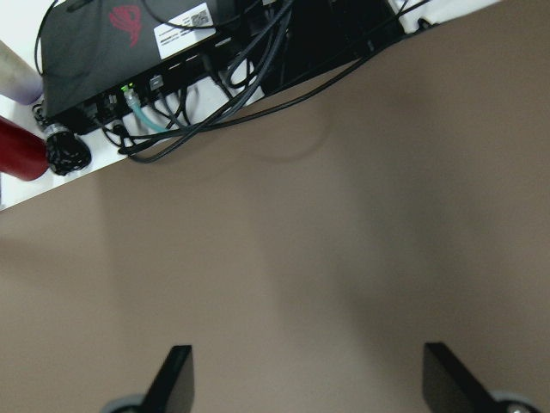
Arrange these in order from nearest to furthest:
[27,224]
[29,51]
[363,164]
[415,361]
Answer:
[415,361], [363,164], [27,224], [29,51]

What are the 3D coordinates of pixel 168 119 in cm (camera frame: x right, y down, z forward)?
(-14.2, -11.9, 53.4)

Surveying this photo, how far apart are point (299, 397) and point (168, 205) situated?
9.01 inches

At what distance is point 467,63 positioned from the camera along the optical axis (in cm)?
42.0

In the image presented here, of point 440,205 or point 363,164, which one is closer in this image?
point 440,205

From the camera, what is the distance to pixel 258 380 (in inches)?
13.11

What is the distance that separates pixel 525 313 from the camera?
1.022 feet

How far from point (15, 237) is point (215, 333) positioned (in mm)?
269

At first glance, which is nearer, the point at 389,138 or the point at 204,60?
the point at 389,138

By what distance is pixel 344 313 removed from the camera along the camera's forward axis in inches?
13.30

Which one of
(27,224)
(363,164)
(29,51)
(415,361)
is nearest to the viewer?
(415,361)

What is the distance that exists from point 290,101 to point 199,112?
5.33 inches

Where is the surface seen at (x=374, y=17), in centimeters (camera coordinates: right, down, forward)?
(11.8, -22.9, 47.8)

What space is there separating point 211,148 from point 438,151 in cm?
23.7

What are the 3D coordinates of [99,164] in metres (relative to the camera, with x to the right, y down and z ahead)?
(-0.234, -0.058, 0.531)

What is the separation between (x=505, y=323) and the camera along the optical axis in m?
0.312

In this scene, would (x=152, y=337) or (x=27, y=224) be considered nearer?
(x=152, y=337)

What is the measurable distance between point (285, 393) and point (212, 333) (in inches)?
3.23

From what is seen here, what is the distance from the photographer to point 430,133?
0.394 meters

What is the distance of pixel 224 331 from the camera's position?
1.166 feet

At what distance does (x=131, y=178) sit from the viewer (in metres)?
0.452

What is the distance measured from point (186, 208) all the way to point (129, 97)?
7.39 inches

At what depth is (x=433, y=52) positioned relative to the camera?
435 mm
